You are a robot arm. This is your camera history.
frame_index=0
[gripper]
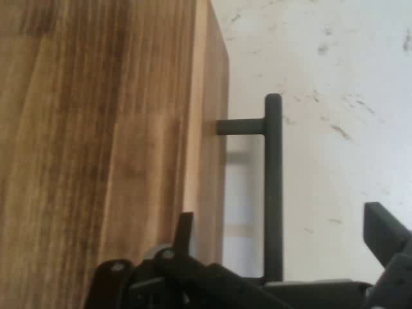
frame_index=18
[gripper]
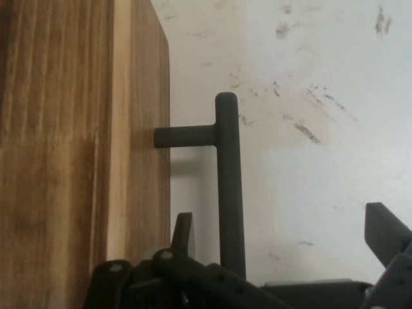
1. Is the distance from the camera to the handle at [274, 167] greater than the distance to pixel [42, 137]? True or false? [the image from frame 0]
True
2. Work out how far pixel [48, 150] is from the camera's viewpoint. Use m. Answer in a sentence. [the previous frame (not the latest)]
I'd estimate 0.273 m.
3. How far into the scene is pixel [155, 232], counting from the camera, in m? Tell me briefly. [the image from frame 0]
Around 0.243 m.
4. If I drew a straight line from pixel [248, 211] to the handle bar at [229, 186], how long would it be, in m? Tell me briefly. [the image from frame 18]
Straight line: 0.054 m.
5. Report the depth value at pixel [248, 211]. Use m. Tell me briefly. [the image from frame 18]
Roughly 0.298 m from the viewpoint.
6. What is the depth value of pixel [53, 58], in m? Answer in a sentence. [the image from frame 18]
It's about 0.191 m away.
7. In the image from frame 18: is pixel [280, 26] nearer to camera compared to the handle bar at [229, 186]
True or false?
False
